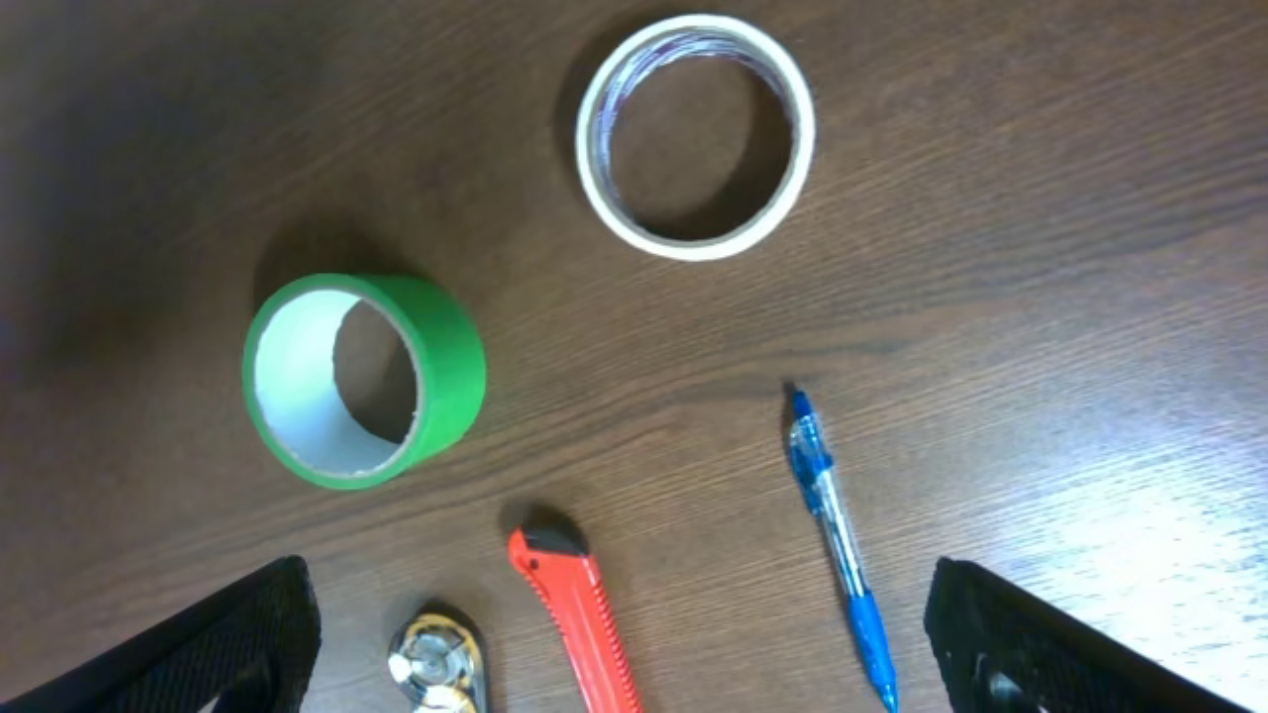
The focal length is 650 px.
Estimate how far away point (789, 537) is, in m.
0.28
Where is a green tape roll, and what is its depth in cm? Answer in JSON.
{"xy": [319, 442], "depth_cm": 28.6}
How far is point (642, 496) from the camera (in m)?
0.29
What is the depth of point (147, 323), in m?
0.34
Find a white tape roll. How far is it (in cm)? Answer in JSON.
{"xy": [694, 36], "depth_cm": 24.5}
